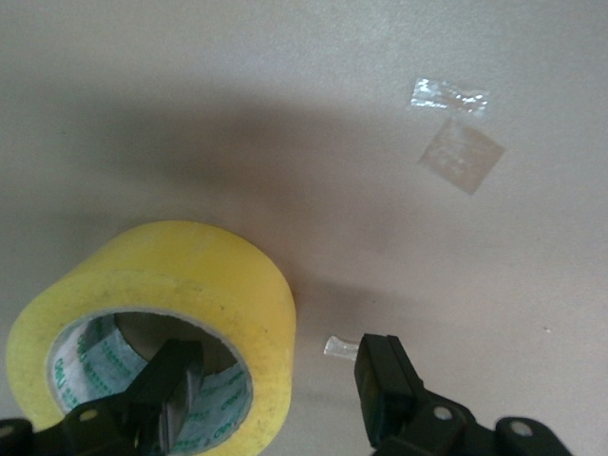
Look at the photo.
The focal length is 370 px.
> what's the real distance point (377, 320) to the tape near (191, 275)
Roughly 10.1 centimeters
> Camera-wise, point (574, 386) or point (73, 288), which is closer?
Point (73, 288)
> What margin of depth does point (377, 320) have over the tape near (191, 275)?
Roughly 5.9 centimeters
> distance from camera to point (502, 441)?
Roughly 9.3 centimeters
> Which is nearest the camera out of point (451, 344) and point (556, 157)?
Point (556, 157)
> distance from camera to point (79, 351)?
Roughly 15.9 centimeters
